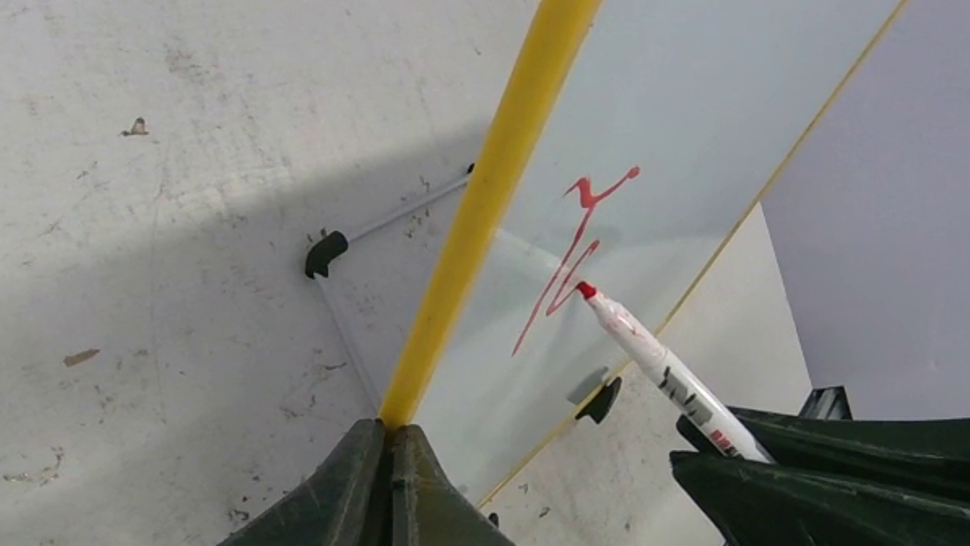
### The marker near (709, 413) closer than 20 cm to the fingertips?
yes

